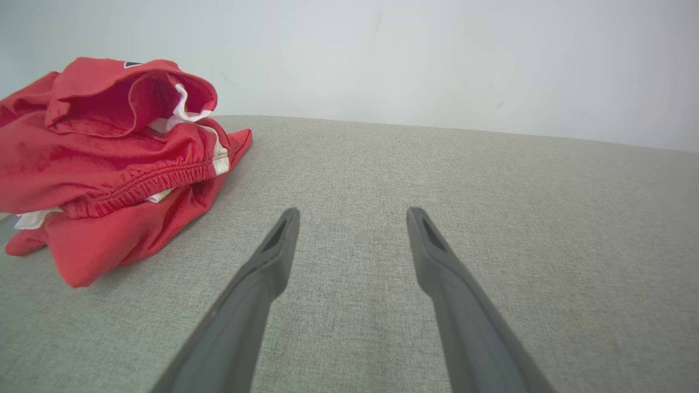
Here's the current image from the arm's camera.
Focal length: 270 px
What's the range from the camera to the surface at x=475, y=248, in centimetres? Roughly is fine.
The depth is 21 centimetres.
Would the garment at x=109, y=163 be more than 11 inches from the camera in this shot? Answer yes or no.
No.
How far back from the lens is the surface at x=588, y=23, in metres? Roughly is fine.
The surface at x=588, y=23 sits about 0.46 metres away.
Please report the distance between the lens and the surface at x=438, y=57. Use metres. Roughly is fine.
0.53 metres from the camera.
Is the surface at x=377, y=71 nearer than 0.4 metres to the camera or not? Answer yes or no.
No.
